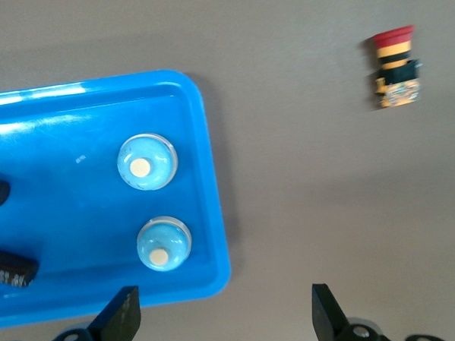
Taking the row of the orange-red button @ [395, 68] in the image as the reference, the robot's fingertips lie below it.
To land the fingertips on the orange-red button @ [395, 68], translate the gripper 6.7 in to the right, 6.4 in up and 6.2 in forward.
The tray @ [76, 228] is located 10.7 in from the end effector's fingertips.
